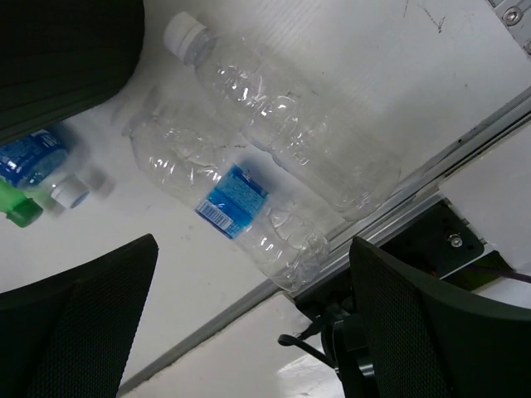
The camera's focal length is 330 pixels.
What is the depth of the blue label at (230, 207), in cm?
29.6
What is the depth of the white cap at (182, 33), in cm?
28.7
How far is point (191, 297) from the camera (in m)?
0.42
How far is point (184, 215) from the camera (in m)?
0.36
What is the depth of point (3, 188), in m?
0.35
